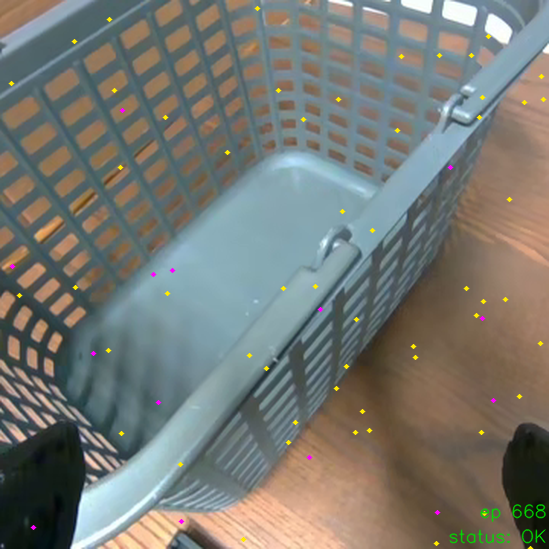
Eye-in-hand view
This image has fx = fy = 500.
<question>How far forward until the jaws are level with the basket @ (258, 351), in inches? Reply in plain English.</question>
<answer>3.2 inches in the pointing direction.</answer>
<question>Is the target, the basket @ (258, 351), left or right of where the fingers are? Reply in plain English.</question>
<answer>That's left.</answer>
